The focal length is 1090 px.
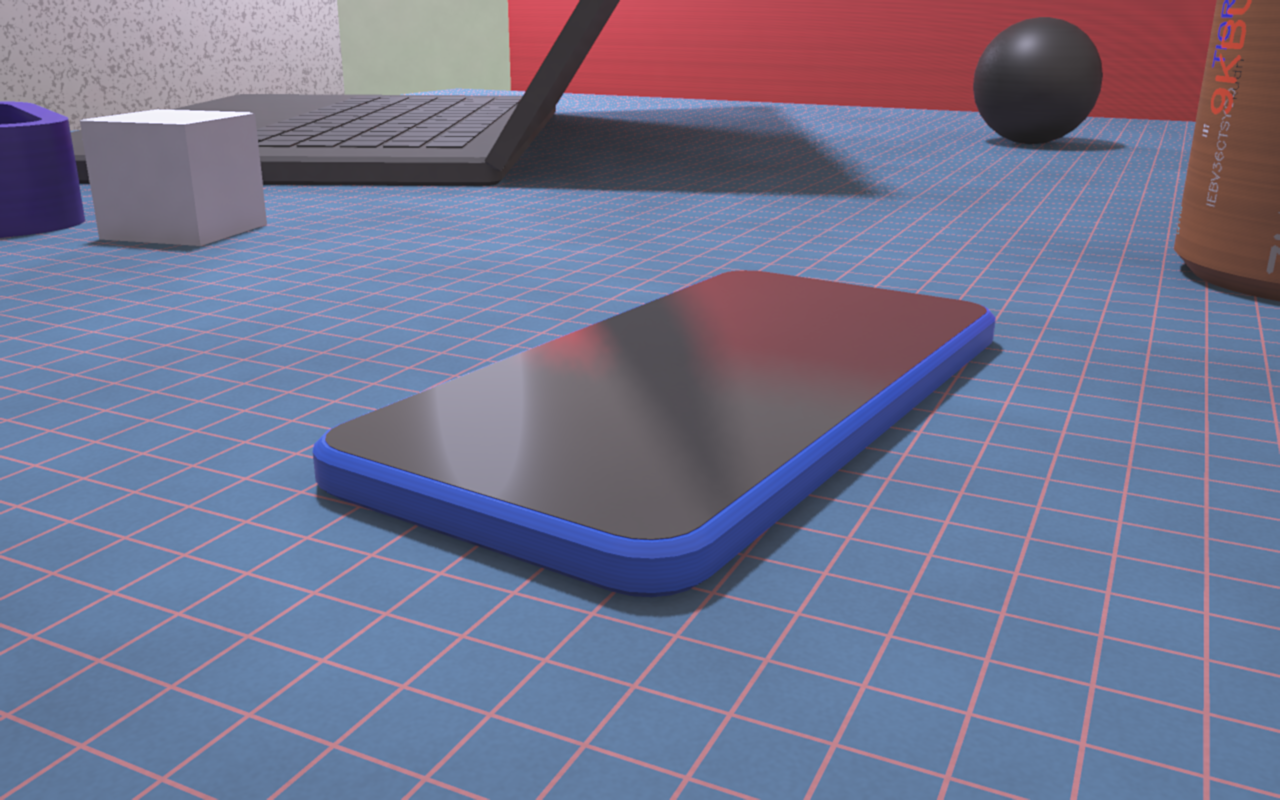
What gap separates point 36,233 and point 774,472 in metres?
0.303

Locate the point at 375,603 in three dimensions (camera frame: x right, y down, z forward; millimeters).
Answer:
(-34, 26, 141)

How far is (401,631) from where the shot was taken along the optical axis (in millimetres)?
134

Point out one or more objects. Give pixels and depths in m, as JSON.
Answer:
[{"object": "laptop", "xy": [406, 125], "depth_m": 0.561}, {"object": "ball", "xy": [1037, 80], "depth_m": 0.568}]

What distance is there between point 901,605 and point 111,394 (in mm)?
158

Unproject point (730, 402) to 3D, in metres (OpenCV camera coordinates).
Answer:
(0.016, 0.000, 0.188)

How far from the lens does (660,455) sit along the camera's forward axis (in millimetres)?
166

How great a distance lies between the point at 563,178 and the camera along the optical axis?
48.1 centimetres

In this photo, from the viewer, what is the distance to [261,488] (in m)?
0.174

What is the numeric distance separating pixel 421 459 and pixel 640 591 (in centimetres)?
4.3

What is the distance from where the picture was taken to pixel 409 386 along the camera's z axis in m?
0.220

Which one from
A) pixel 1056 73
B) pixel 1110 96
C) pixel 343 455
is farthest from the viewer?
pixel 1110 96

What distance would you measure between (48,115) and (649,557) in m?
0.341

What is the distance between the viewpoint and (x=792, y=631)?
0.135 meters

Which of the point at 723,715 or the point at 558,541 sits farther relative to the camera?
the point at 558,541

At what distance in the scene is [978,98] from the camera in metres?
0.599

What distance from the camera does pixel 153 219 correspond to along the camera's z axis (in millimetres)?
346

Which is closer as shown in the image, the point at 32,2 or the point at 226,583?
the point at 226,583
